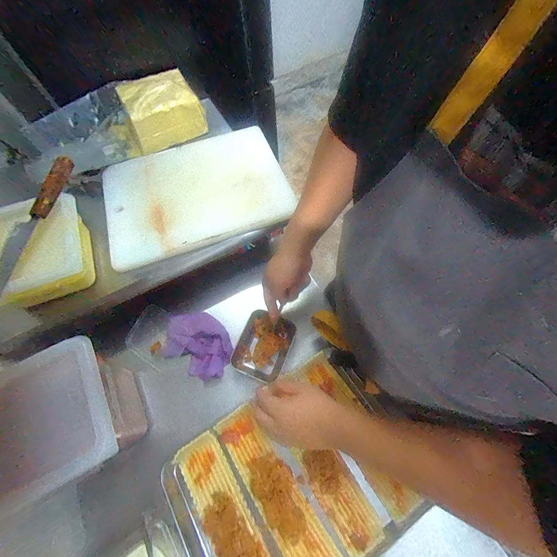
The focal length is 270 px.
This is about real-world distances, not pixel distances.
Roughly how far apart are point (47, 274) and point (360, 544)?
67.1 cm

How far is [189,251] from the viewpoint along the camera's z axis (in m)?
0.558

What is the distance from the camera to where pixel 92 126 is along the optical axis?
2.105ft

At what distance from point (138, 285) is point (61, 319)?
145 mm

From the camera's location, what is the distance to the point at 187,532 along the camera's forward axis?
0.461 m

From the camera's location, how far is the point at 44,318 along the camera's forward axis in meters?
0.490

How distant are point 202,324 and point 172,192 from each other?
31.0 centimetres

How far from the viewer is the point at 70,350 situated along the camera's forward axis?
421 millimetres

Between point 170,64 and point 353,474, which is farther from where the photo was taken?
point 170,64

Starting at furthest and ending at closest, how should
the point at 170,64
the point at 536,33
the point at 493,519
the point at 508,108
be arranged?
the point at 170,64 → the point at 493,519 → the point at 508,108 → the point at 536,33

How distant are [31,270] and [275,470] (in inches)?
20.94

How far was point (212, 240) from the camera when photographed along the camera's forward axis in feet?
1.845

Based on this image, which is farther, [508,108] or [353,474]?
[353,474]

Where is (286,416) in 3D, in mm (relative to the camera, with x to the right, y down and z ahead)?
(13, 206, 406)

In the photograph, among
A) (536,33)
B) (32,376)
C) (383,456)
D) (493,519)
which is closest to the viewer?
(536,33)

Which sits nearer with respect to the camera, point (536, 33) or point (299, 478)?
point (536, 33)

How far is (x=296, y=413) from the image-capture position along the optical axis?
0.406 metres

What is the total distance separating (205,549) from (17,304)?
1.699ft

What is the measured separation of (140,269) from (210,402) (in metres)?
0.307

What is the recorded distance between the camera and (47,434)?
0.381 meters

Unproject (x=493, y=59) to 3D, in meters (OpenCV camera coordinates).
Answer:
(0.128, -0.131, 0.162)

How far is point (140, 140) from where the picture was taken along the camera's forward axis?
0.637m

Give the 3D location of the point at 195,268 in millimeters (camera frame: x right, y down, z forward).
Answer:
(-176, -22, 575)
